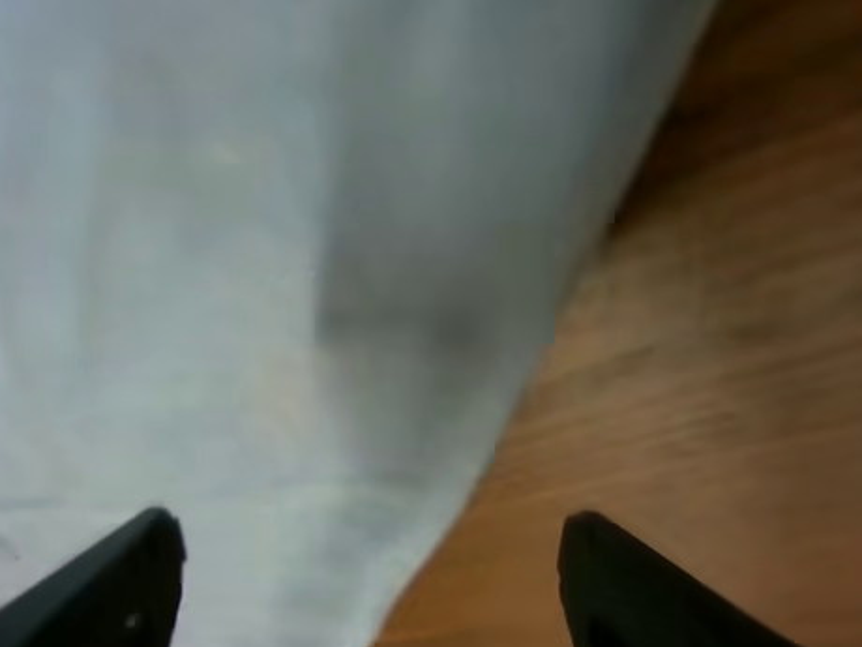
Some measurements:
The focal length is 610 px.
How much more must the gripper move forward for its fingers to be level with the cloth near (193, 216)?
6.0 centimetres forward.
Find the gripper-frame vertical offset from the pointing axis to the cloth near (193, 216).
Go 3.6 centimetres up.
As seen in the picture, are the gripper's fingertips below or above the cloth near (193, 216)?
In the picture, the gripper's fingertips are below the cloth near (193, 216).
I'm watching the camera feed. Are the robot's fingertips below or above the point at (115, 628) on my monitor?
In the camera image, the robot's fingertips are above the point at (115, 628).
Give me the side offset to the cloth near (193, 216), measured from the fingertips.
Probably 3.9 centimetres to the left.
